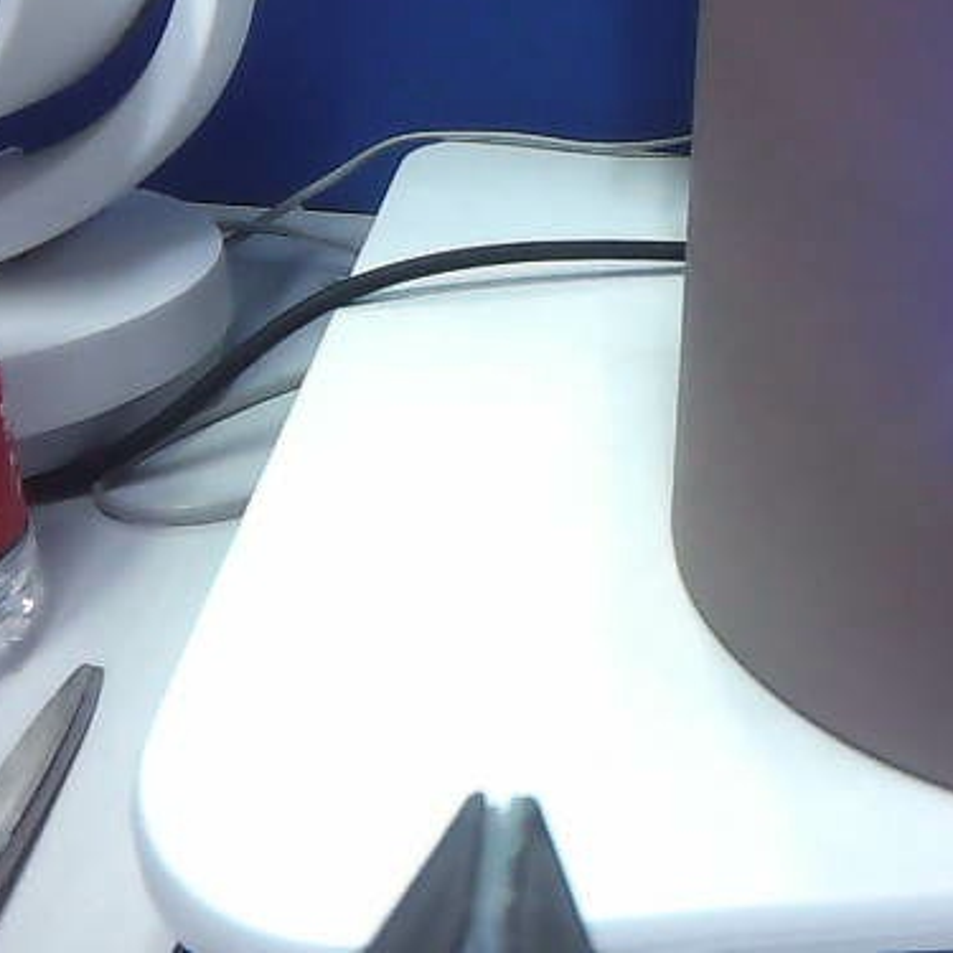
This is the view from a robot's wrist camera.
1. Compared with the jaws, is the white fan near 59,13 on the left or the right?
Left.
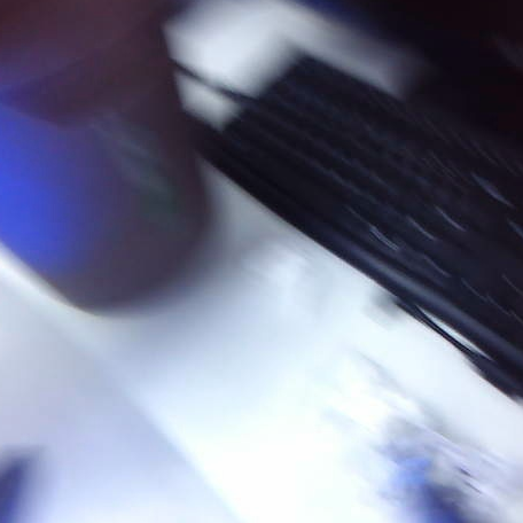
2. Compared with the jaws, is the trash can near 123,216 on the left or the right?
Left.
